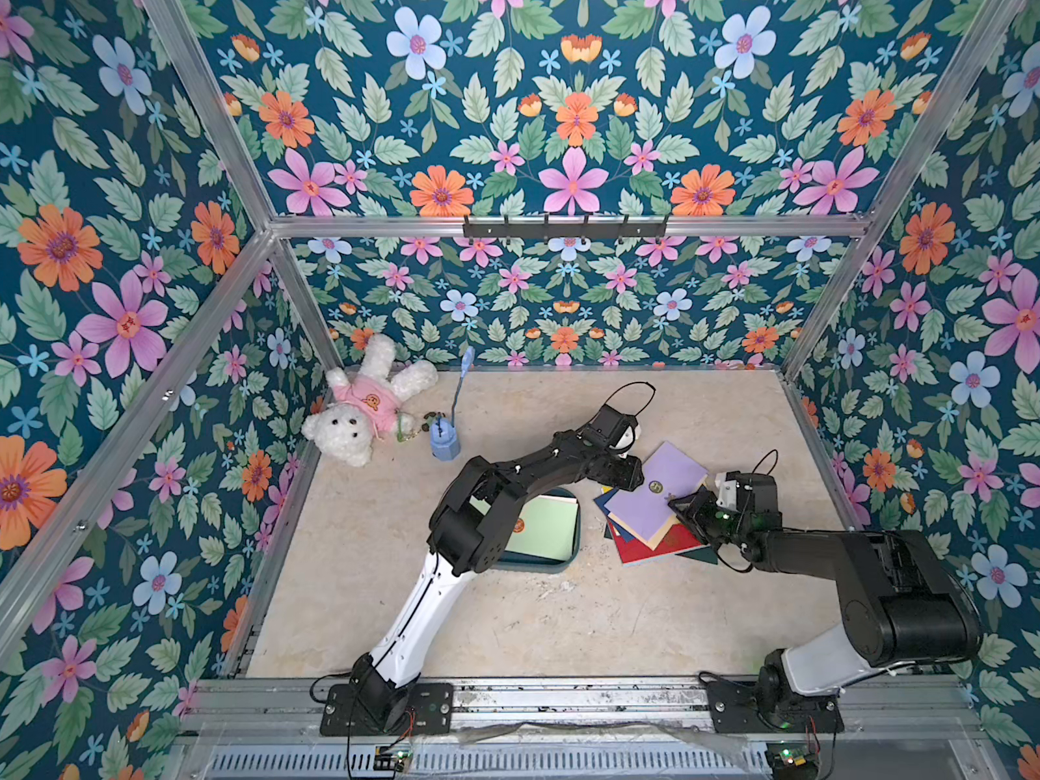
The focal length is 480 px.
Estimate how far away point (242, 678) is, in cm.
80.3
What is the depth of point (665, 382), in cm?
121.4
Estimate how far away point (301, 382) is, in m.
1.123
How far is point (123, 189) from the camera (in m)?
0.647
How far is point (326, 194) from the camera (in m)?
0.908
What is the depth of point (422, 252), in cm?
100.4
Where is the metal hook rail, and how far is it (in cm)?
(584, 229), 93.9 cm
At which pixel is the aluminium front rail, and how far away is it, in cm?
(642, 721), 74.5 cm
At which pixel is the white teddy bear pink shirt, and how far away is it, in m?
(358, 410), 1.019 m
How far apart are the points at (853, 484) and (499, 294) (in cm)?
88.8
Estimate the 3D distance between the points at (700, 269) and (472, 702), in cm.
95.2
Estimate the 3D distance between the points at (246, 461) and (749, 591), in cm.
98.1
